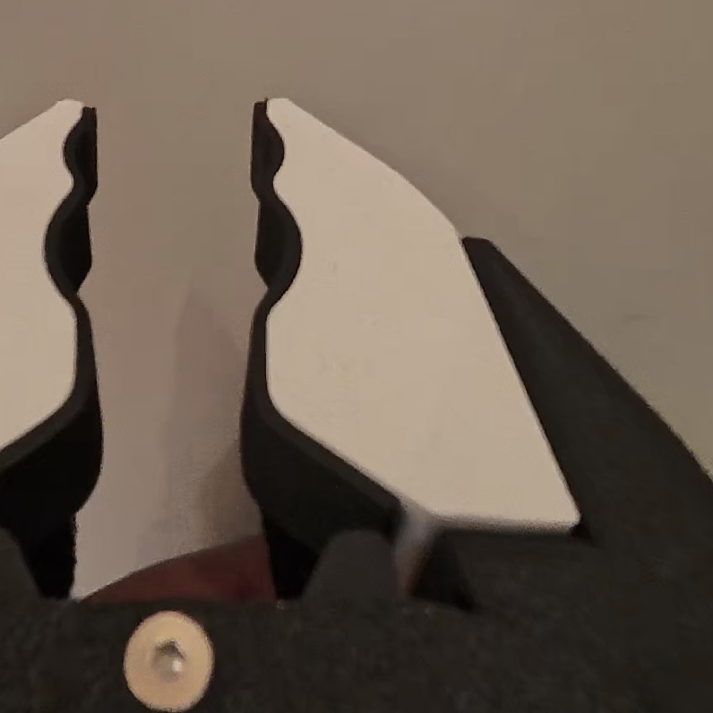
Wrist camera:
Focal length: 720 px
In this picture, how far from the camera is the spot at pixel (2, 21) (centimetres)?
24.9 centimetres
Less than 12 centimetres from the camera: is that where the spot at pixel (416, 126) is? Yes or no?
No
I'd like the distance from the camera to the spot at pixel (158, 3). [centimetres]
24.5 centimetres
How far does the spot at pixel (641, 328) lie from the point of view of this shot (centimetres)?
18.9 centimetres
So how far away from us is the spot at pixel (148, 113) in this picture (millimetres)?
224 millimetres
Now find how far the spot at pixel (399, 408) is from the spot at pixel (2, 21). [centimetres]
26.3 centimetres
